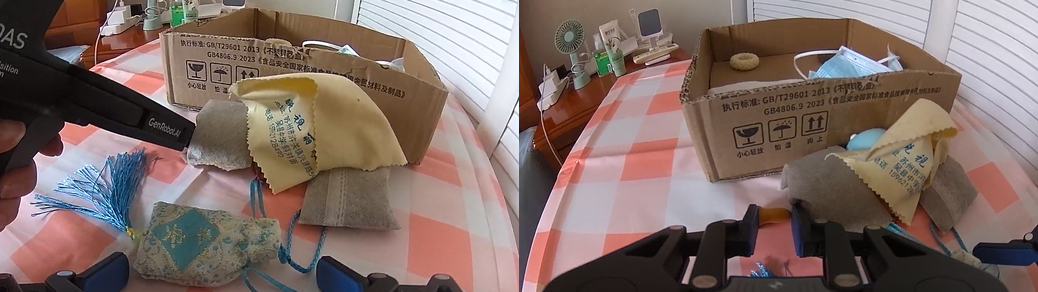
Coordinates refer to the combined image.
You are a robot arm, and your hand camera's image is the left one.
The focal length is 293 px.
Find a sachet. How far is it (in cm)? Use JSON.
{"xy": [206, 244], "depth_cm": 14.2}
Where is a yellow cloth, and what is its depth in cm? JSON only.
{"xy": [315, 128], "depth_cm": 17.6}
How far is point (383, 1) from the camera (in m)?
0.621
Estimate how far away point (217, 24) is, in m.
0.320
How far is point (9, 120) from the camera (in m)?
0.090
